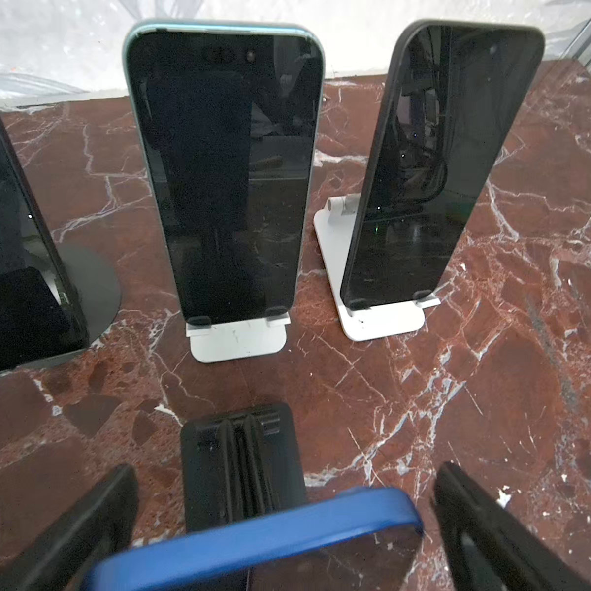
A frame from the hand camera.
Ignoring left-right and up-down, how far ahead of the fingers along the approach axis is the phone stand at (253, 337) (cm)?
The forward distance from the fingertips along the approach axis to the phone stand at (253, 337) is 13.2 centimeters.
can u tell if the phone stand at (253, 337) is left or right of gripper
The side of the gripper that the phone stand at (253, 337) is on is the left.
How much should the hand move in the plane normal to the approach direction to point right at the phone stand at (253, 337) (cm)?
Aligning the claw with the phone stand at (253, 337) in gripper coordinates takes 2.3 centimeters left and 4.2 centimeters down.
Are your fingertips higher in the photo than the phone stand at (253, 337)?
No.
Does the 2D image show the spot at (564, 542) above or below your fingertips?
The spot at (564, 542) appears below the fingertips in the 2D image.
